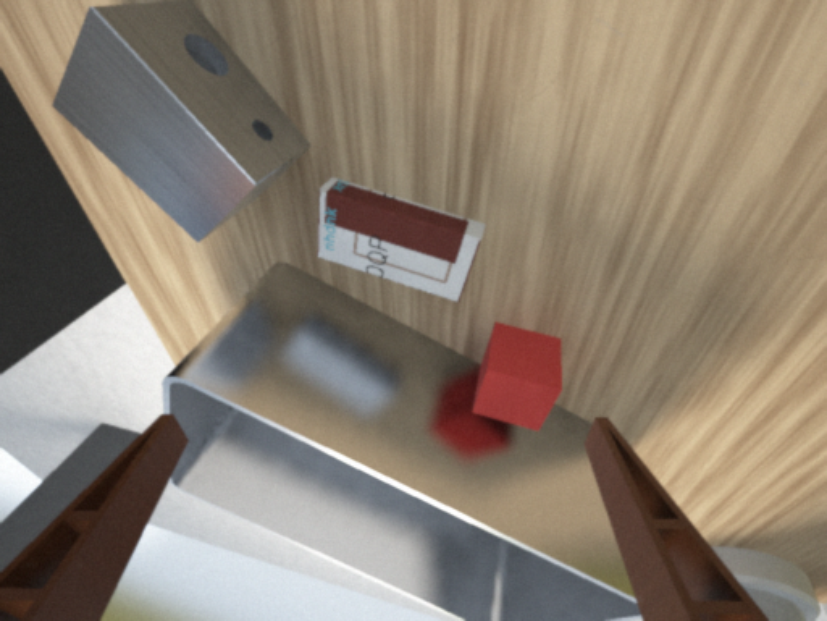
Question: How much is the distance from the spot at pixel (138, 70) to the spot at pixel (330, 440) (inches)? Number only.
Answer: 5.6

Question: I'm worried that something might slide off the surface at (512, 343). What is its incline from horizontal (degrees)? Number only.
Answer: 90

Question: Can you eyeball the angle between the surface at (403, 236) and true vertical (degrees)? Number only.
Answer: 90

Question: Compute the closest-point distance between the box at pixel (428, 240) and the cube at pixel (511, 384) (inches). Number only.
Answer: 1.0

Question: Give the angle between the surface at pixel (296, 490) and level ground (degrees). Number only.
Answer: 90

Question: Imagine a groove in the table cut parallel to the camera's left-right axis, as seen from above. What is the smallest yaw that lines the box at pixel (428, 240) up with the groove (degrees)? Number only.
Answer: 11

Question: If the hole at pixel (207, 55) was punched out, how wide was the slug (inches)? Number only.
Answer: 0.6

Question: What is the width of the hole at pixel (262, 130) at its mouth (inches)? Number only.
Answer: 0.3

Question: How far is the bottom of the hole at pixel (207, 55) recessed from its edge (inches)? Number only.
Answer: 0.3

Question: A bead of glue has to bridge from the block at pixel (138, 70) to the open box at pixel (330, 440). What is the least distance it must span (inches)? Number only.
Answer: 1.4

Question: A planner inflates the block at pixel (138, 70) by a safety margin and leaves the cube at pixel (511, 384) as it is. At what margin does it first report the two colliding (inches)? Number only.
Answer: 4.7

